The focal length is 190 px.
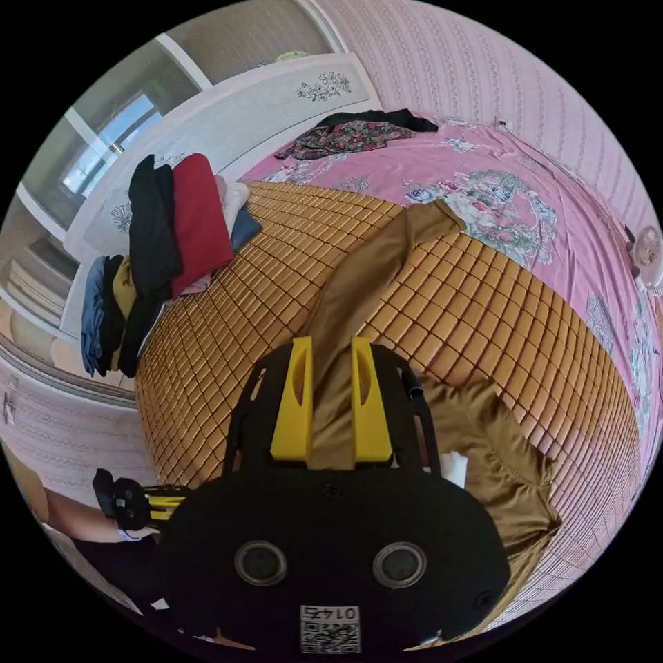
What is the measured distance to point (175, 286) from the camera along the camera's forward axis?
1.024 feet
